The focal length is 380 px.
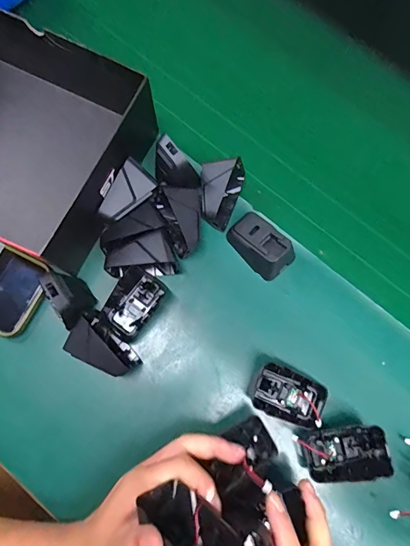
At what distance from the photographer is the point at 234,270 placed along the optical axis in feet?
1.285

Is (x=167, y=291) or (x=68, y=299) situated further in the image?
(x=167, y=291)

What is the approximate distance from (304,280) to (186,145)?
0.393 metres

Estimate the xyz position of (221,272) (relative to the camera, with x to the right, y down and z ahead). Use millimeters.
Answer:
(17, -1, 391)

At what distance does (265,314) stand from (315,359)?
0.218 ft

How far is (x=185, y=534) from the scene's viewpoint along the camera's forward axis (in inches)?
10.40

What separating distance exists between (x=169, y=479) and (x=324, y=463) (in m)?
0.149

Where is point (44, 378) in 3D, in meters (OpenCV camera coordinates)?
(-0.155, 0.102, 0.370)

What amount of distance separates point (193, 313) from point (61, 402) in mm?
152

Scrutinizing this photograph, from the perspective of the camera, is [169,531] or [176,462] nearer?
[169,531]

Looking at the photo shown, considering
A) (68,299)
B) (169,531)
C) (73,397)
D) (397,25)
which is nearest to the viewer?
(169,531)

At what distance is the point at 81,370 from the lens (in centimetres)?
37.5

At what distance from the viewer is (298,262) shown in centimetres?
39.0

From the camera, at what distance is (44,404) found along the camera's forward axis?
364 millimetres

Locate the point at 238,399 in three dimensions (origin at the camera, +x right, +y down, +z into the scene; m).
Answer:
(0.032, 0.123, 0.371)

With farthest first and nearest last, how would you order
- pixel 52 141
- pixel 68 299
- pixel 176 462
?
pixel 52 141 > pixel 68 299 > pixel 176 462

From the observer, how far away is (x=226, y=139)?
707mm

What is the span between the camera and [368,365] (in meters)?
0.378

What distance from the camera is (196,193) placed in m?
0.381

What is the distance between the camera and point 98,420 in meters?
0.360

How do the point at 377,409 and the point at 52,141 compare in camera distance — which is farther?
the point at 52,141

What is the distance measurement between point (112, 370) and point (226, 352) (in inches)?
4.40
